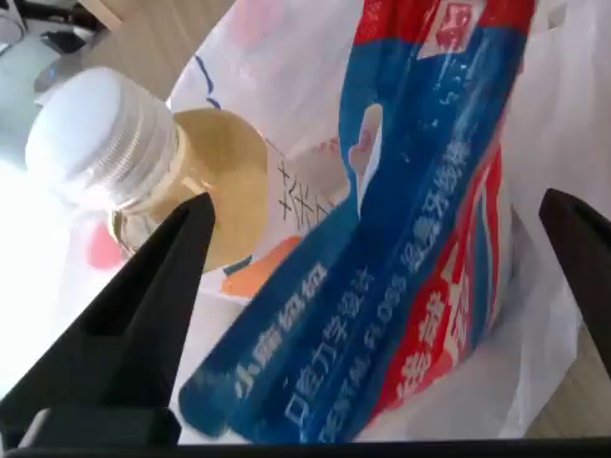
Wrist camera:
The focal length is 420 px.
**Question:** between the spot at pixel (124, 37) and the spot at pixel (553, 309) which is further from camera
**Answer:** the spot at pixel (124, 37)

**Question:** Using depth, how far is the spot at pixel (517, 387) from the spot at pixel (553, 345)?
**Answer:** about 2.5 centimetres

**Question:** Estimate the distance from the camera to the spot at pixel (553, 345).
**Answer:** about 17.8 centimetres

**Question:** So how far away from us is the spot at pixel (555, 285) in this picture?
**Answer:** about 17.9 centimetres

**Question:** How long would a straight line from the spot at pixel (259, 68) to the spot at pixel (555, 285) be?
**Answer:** about 16.4 centimetres

